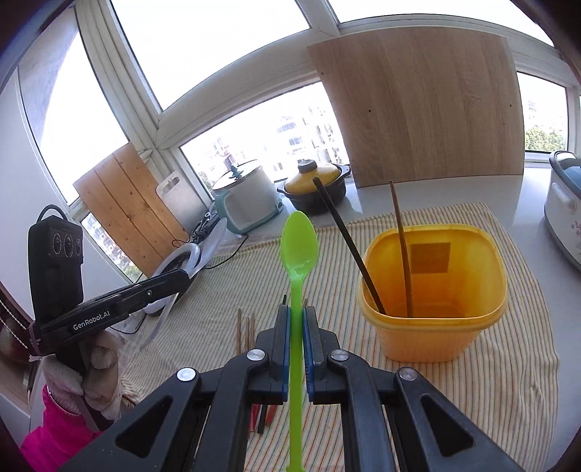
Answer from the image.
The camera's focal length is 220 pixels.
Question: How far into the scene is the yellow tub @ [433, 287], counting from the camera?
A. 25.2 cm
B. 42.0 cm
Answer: A.

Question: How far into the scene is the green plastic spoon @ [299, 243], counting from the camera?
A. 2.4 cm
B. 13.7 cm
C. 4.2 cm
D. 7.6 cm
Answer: B.

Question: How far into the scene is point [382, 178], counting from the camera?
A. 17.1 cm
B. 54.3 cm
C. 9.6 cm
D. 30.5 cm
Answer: B.

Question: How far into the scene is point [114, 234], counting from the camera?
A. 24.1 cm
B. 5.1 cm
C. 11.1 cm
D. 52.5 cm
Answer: D.

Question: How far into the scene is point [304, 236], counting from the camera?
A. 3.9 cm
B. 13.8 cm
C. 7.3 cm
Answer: B.

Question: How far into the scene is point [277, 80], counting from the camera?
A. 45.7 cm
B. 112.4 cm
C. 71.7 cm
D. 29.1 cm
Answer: A.

